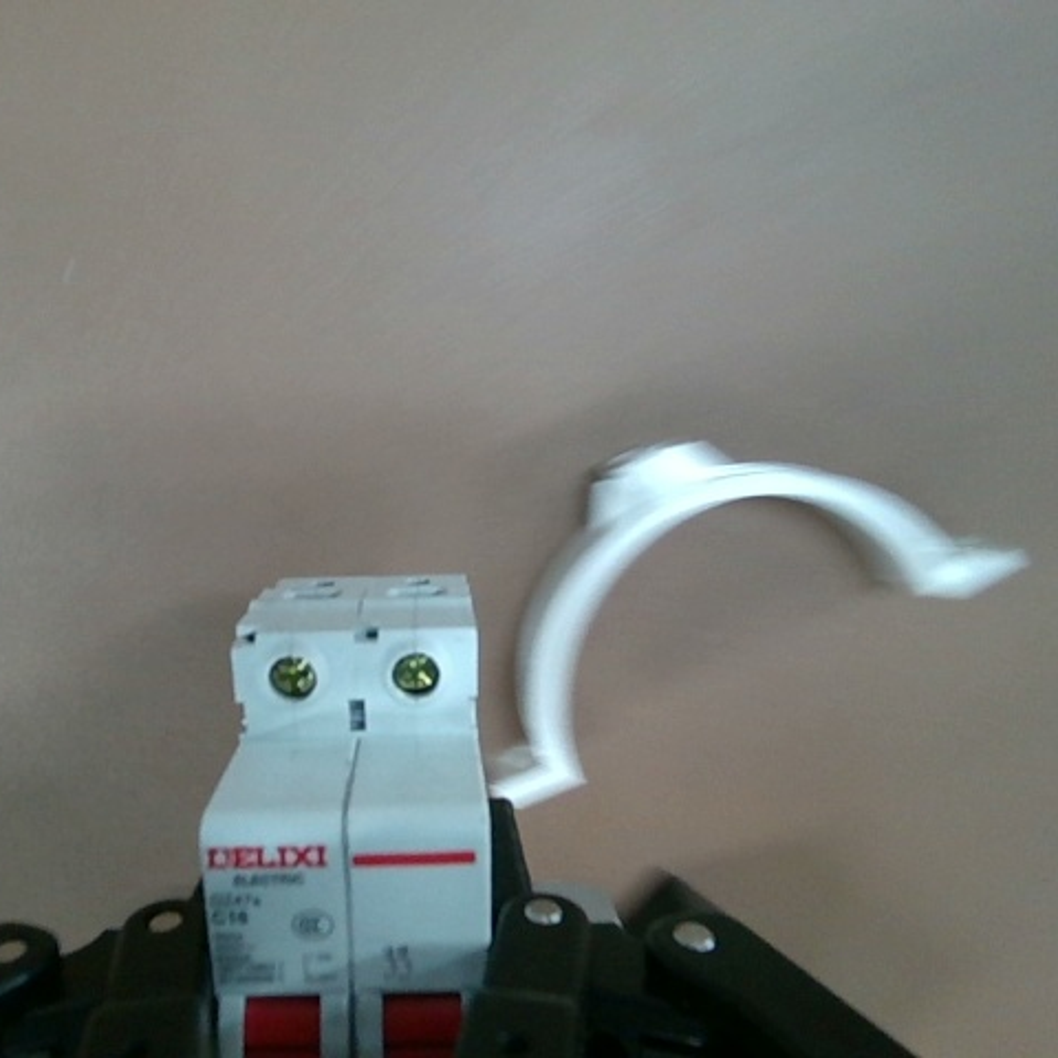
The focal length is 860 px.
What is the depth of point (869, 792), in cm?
26.4
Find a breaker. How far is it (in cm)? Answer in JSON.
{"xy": [344, 827], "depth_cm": 10.7}
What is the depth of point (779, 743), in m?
0.258
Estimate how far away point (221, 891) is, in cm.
10.7
